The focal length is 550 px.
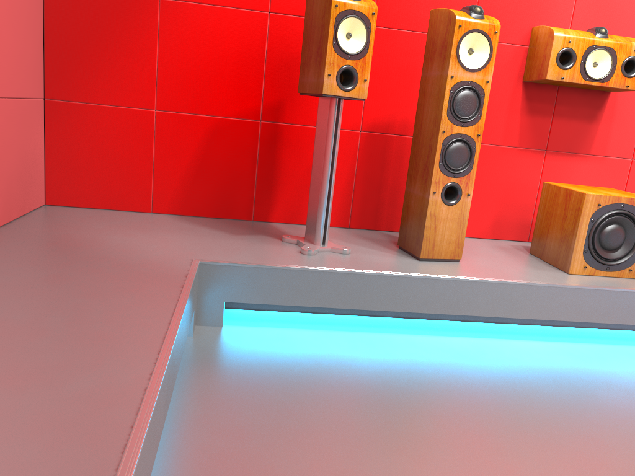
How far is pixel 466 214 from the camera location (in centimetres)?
236

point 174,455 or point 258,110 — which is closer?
point 174,455

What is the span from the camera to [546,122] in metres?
2.86

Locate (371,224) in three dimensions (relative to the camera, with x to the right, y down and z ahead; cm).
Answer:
(28, -7, 288)

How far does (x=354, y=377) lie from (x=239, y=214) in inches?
49.3

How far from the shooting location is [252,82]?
2637mm

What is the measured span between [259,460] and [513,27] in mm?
2387

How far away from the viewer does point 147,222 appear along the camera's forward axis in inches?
99.2

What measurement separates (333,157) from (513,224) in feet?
4.08

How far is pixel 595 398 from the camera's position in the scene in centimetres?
182

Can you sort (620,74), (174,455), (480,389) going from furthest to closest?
(620,74) > (480,389) > (174,455)

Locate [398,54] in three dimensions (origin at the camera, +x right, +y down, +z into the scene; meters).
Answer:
(0.40, -0.90, 2.69)

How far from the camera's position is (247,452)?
134 cm

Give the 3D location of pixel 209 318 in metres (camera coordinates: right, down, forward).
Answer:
(-0.40, 0.30, 2.06)

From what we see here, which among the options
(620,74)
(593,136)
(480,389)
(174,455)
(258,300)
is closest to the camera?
(174,455)

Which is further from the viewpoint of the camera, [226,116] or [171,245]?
[226,116]

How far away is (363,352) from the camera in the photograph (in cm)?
198

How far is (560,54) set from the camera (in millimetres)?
2550

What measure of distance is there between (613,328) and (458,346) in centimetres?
89

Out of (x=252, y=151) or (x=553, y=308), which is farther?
(x=252, y=151)

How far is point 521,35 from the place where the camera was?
274cm

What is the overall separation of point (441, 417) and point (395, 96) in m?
1.67

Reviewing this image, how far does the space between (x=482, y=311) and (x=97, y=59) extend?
2.03 metres
